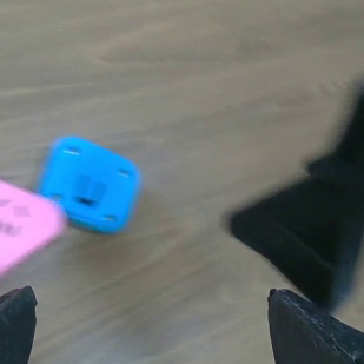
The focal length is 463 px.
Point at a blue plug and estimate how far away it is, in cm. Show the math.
Location: (90, 185)
Opposite edges: (43, 165), (135, 207)
Size in pixels = sqrt((135 - 43)^2 + (207 - 165)^2) = 101 px
True size: about 6.9 cm
Depth = focal length * true size / size in pixels = 463 * 6.9 / 101 = 31.6 cm
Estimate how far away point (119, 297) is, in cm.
34.0
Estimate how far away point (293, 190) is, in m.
0.20
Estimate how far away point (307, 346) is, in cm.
11.2
